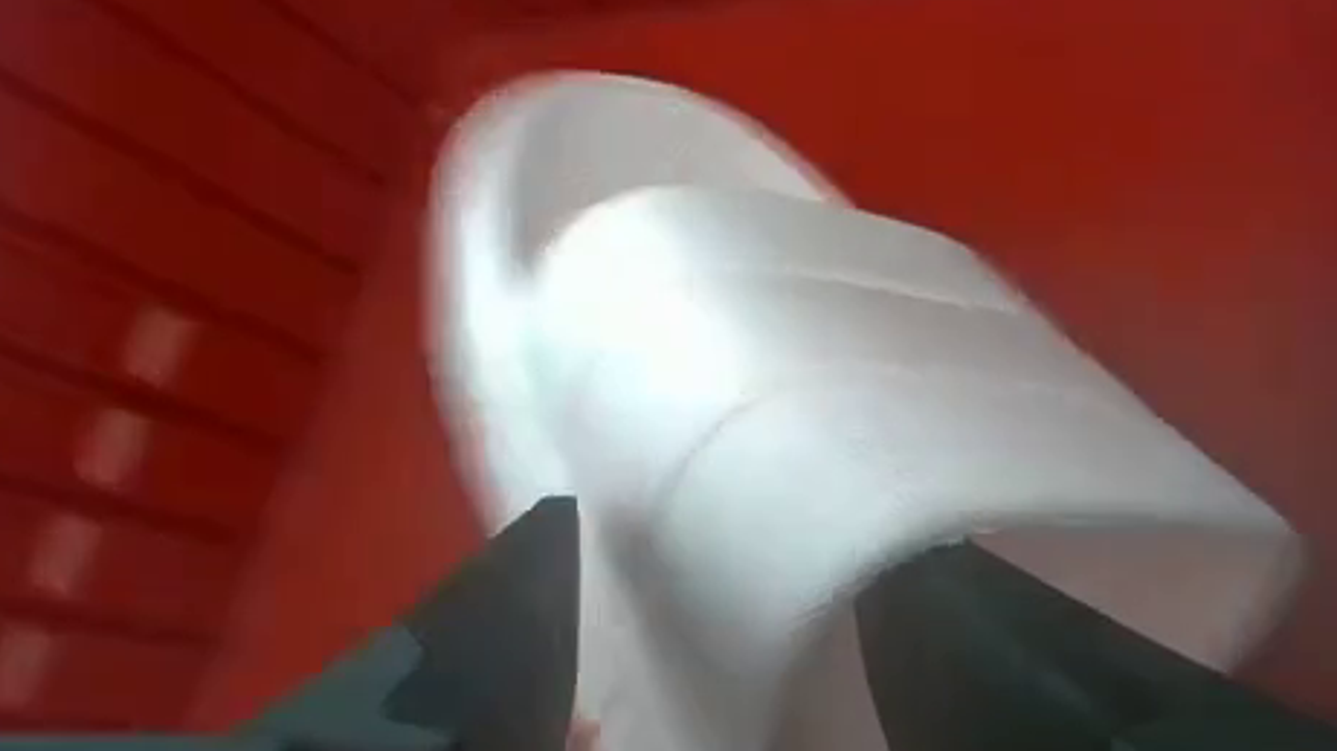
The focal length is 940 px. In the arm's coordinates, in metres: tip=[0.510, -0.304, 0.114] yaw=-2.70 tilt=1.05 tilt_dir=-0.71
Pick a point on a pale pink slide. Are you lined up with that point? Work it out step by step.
Pale pink slide: pixel (836, 491)
Spot straight below the gripper: (732, 524)
Gap right in the picture ≈ 0.014 m
Gap up in the picture ≈ 0.000 m
Picture right, in the arm's axes = (cos(yaw), sin(yaw)) = (cos(-2.70), sin(-2.70)) = (-0.904, -0.427)
Picture up, in the arm's axes = (-sin(yaw), cos(yaw)) = (0.427, -0.904)
Move = gap right × picture right + gap up × picture up = 0.014 × (-0.904, -0.427) + 0.000 × (0.427, -0.904) = (-0.013, -0.006) m
Goal = tip + move = (0.510, -0.304) + (-0.013, -0.006) = (0.497, -0.310) m
Length of the move = √((-0.013)² + (-0.006)²) = 0.014 m
Lined up (within 0.02 m)? 0.014 < 0.02, so yes
